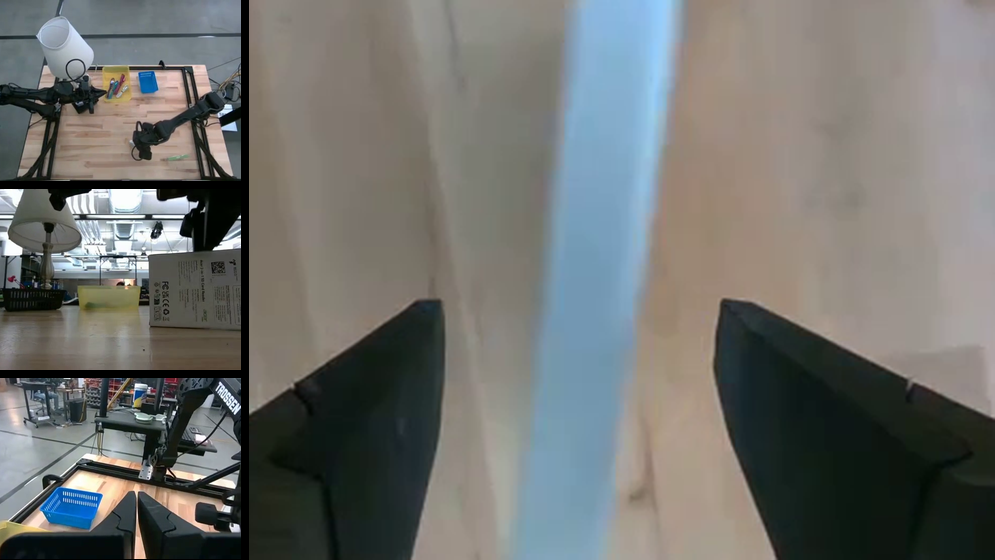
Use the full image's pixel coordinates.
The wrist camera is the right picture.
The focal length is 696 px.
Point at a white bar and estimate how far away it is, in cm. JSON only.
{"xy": [599, 201], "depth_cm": 10.1}
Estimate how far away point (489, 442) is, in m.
0.200
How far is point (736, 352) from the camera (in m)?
0.097
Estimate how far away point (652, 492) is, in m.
0.195
